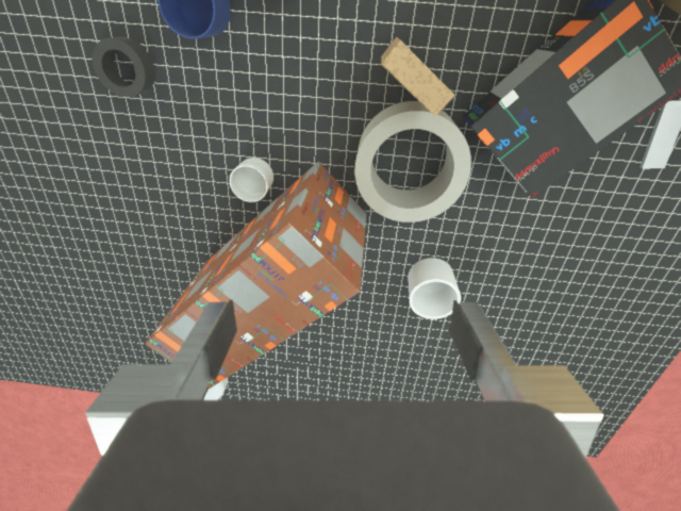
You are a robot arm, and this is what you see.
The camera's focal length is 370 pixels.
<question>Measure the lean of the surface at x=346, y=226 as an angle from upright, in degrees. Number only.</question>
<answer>0</answer>
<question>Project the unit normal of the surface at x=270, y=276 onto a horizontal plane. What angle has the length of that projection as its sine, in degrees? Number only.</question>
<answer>0</answer>
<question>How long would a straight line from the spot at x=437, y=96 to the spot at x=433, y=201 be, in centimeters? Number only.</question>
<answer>10.8</answer>
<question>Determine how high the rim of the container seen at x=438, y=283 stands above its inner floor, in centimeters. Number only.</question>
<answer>4.3</answer>
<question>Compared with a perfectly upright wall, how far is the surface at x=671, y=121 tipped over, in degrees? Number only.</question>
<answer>90</answer>
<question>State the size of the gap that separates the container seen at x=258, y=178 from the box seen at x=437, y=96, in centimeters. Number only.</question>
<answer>15.6</answer>
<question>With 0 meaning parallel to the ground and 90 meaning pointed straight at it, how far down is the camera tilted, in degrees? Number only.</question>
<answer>58</answer>
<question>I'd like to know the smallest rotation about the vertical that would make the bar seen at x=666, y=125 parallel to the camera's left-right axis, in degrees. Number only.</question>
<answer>86</answer>
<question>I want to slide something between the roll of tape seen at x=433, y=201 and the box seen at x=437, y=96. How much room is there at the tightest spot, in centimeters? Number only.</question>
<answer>0.4</answer>
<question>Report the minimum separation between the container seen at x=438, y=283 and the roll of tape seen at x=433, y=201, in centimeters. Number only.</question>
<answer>7.4</answer>
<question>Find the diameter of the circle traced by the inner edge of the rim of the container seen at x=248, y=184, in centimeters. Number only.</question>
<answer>3.8</answer>
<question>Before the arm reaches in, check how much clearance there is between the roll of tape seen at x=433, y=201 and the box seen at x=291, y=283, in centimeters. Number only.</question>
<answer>2.3</answer>
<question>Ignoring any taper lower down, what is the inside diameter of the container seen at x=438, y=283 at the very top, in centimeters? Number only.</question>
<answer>5.1</answer>
